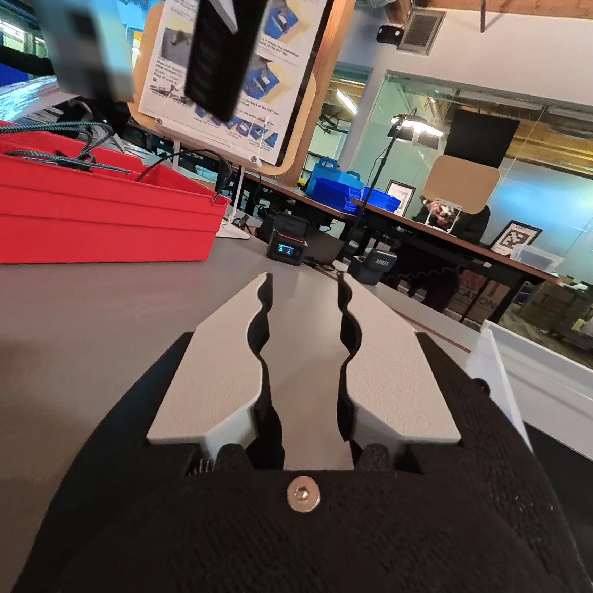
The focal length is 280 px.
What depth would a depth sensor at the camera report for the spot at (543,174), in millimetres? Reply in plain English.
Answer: Close to 2951 millimetres.
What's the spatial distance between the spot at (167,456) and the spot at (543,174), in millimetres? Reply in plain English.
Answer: Around 4185 millimetres, point to point.
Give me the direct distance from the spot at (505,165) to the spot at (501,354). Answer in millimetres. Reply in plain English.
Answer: Just about 3913 millimetres.
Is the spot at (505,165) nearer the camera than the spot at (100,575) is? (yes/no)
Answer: No.
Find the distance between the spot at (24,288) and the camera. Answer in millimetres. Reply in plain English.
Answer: 256 millimetres or so.
